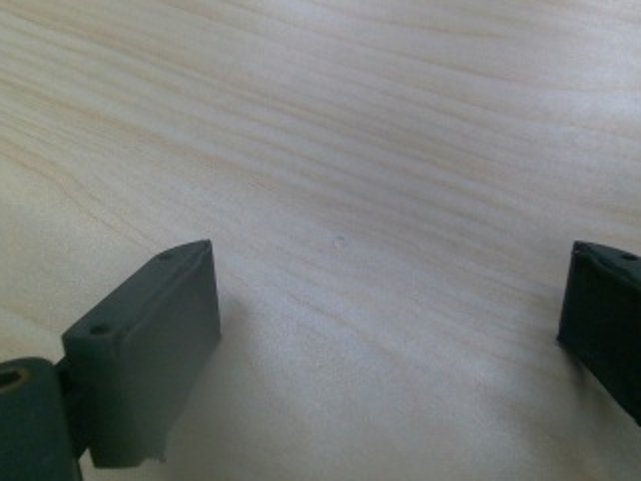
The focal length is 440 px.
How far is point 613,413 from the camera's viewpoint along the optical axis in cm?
8.9

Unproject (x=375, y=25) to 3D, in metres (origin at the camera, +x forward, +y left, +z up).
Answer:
(0.153, -0.020, 0.077)

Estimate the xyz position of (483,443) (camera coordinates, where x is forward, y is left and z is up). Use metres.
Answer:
(0.088, -0.034, -0.042)

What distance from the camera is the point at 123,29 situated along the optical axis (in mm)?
158

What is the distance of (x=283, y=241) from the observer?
0.11 m

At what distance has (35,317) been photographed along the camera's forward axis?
0.11 m

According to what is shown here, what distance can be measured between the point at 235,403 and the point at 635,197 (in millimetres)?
117

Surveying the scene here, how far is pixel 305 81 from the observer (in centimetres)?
14.1

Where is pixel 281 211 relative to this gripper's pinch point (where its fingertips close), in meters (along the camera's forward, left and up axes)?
(0.007, 0.027, 0.014)

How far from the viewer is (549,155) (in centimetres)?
12.2

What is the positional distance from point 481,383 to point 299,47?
12.0cm

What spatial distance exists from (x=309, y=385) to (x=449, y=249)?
48 mm

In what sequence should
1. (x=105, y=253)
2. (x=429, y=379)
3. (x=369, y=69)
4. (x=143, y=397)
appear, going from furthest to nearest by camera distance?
(x=369, y=69), (x=105, y=253), (x=429, y=379), (x=143, y=397)

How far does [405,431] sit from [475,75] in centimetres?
11.1

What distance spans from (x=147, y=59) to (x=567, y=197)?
5.51 inches

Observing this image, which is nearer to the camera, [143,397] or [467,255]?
[143,397]

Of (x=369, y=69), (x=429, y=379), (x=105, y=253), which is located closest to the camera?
(x=429, y=379)

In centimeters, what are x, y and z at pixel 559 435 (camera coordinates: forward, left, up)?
(8.8, -5.0, -4.1)

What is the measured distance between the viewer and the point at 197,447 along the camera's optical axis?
0.09 m

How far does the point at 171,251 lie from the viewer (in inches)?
3.34

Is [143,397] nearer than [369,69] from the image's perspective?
Yes

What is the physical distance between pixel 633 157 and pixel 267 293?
0.11 metres

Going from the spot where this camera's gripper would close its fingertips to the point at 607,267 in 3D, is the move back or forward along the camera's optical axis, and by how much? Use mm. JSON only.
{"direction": "back", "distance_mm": 38}

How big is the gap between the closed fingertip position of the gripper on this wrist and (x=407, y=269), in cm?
0.6

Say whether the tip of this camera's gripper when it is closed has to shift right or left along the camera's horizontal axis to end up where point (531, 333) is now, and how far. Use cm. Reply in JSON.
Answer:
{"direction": "right", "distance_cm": 3.2}

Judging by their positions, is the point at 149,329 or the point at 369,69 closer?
the point at 149,329

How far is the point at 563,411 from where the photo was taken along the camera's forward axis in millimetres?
90
